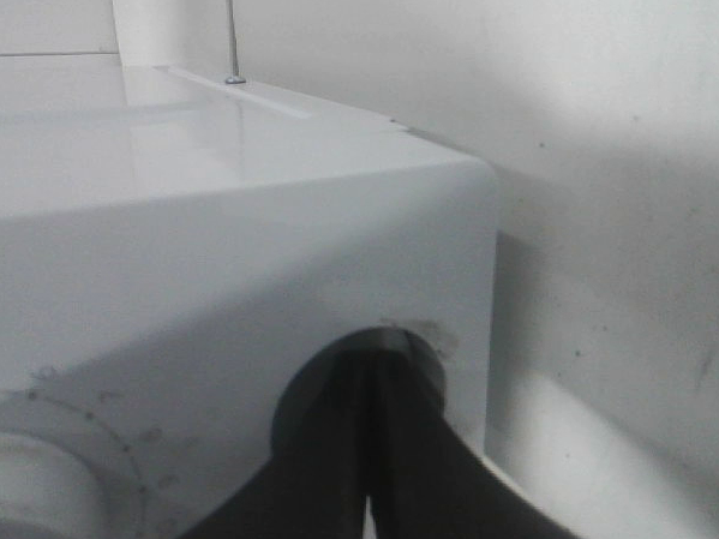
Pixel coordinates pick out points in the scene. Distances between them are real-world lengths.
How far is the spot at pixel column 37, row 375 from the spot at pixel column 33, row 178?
approximately 1.2 inches
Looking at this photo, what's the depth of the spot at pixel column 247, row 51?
approximately 12.0 inches
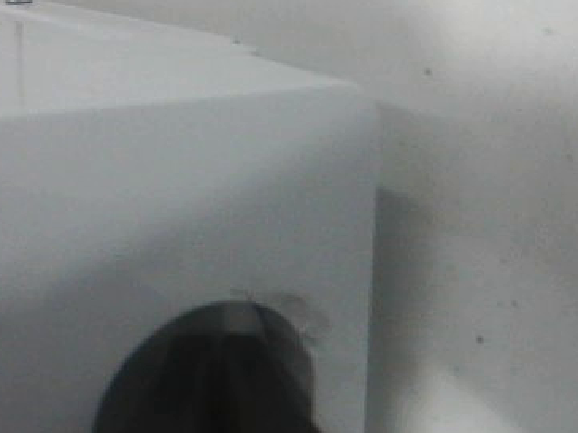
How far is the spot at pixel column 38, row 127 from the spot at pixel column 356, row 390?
approximately 2.6 inches
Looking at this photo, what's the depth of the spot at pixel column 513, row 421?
approximately 5.0 inches
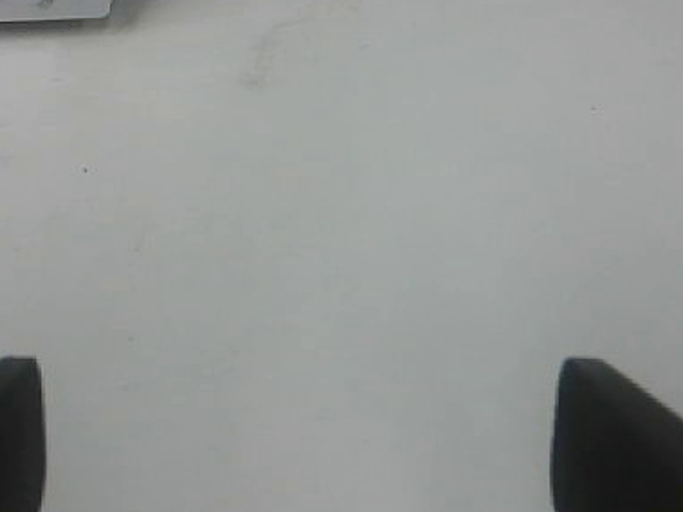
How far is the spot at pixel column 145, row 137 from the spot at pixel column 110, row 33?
approximately 3.6 inches
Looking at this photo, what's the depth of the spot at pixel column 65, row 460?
approximately 14.5 inches
